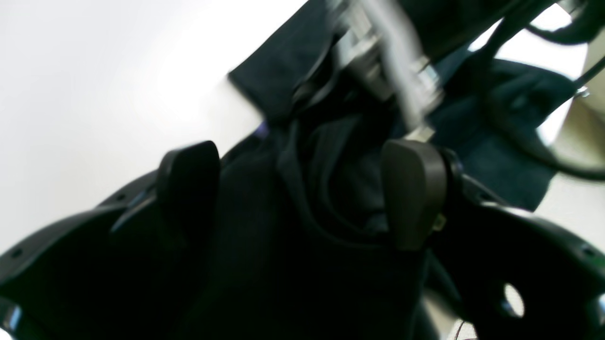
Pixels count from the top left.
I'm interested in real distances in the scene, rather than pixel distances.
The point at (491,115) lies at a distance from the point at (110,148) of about three hundred thirteen millimetres.
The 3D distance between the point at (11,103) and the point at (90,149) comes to seventy-eight millimetres.
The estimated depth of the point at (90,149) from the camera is one hundred ninety millimetres.
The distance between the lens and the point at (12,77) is two hundred two millimetres.
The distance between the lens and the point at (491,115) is two hundred twenty-three millimetres.
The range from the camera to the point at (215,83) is two hundred twenty millimetres.
